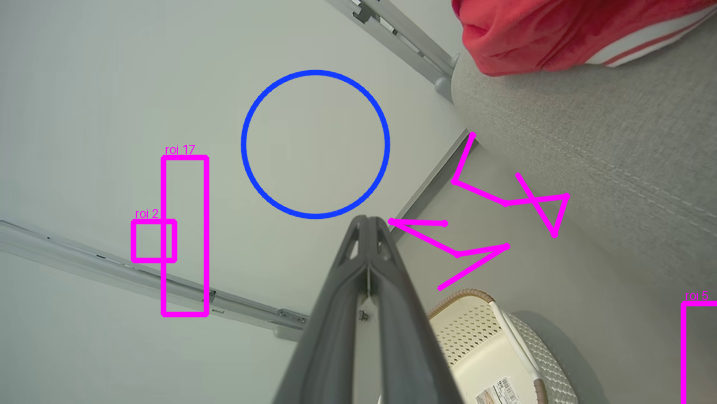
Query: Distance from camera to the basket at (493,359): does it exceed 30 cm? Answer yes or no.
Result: yes
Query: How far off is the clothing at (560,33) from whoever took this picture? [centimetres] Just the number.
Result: 18.6
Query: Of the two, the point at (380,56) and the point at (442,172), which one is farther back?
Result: point at (442,172)
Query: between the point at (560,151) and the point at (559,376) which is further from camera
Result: point at (559,376)
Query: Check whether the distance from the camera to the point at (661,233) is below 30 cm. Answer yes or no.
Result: yes
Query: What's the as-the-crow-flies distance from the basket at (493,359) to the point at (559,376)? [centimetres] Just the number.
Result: 19.8
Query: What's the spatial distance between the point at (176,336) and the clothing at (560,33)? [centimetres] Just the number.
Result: 97.9
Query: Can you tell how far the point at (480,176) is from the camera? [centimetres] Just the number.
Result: 78.0
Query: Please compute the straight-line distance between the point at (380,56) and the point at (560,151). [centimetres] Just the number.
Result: 54.7
